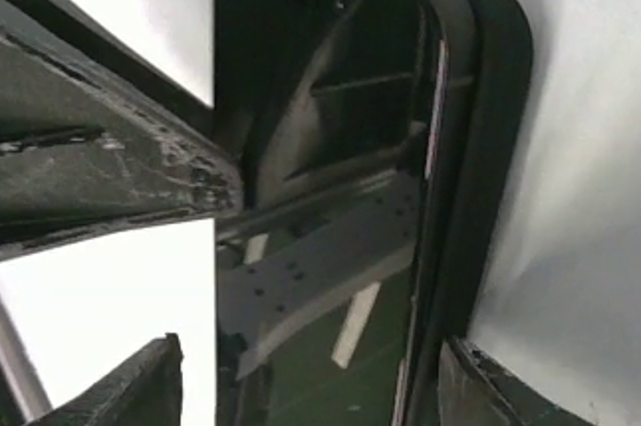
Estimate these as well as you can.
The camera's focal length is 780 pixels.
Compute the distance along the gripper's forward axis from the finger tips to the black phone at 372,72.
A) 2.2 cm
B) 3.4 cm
B
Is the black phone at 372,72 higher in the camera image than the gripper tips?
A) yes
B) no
A
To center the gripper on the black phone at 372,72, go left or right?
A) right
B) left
A
